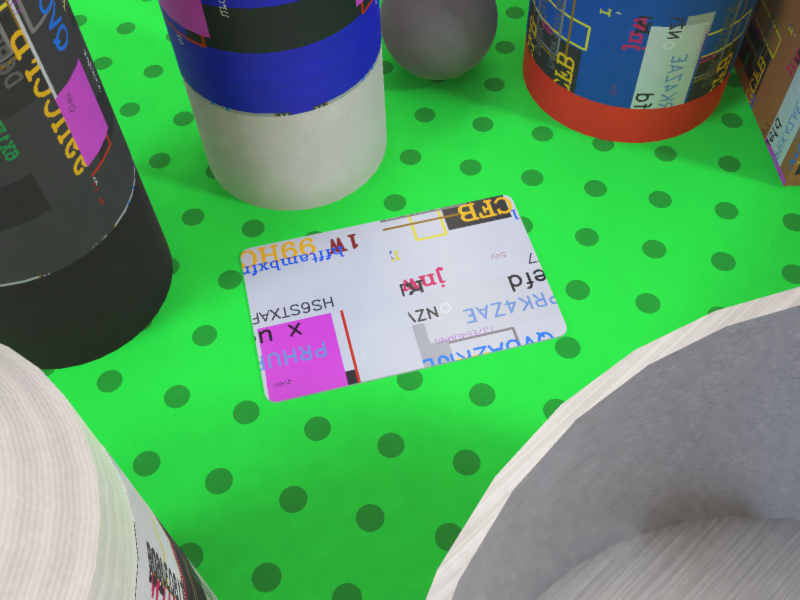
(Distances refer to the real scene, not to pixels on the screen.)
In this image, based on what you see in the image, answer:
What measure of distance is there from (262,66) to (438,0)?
0.075 m

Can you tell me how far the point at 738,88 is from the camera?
294 millimetres

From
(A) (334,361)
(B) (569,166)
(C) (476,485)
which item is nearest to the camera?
(C) (476,485)

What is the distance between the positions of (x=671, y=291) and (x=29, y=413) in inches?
7.52

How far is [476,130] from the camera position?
286mm

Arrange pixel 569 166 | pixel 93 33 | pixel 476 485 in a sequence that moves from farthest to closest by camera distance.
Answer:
pixel 93 33, pixel 569 166, pixel 476 485

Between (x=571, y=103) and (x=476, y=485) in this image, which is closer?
(x=476, y=485)

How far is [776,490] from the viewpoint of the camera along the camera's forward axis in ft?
0.630

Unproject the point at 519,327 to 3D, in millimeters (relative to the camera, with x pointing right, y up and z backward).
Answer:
(34, -8, -241)

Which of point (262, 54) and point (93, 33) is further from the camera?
point (93, 33)

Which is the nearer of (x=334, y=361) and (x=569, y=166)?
(x=334, y=361)

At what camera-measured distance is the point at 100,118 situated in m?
0.199

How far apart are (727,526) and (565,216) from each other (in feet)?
0.340

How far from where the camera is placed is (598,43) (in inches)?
9.98

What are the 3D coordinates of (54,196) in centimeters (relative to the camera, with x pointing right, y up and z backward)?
(-7.8, 2.3, -19.2)

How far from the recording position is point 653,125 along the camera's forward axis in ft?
0.901

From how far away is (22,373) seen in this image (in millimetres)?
108

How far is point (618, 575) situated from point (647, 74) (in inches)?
5.76

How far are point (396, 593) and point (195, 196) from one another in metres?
0.141

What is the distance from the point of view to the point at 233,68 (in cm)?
22.3

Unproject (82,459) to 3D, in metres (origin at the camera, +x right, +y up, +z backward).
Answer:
(-0.038, -0.019, -0.103)

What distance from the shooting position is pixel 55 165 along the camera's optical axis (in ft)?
0.617

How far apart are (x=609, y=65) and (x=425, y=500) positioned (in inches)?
5.53
